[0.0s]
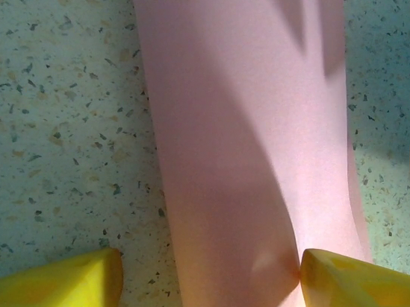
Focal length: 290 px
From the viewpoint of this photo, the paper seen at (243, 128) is 4.0 inches away.
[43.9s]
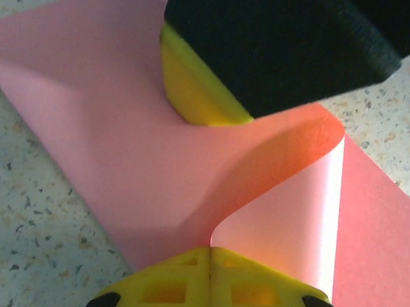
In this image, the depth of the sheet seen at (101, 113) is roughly 4.3 inches.
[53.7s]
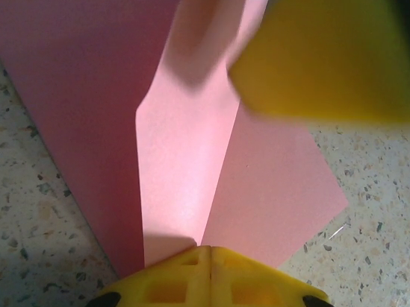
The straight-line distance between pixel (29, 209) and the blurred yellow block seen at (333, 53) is 3.3 inches.
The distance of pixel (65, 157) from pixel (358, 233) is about 4.8 inches.
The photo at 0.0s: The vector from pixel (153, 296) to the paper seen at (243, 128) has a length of 2.6 inches.
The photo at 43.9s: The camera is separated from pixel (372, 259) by 4.4 inches.
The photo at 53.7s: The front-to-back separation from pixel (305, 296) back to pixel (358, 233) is 2.6 inches.
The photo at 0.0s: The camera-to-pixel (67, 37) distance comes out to 3.9 inches.
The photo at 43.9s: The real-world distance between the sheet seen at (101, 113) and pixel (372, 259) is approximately 4.7 inches.
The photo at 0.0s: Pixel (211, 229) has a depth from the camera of 3.8 inches.
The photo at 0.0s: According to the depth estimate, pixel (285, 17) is 4.5 inches from the camera.
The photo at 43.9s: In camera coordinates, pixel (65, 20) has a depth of 4.5 inches.
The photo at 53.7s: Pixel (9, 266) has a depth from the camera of 3.0 inches.
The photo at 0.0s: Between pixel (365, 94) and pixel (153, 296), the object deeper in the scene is pixel (365, 94).
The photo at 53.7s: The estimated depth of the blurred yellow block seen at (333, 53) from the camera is 1.9 inches.
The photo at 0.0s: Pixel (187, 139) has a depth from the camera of 3.9 inches.
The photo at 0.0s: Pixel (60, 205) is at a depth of 3.6 inches.
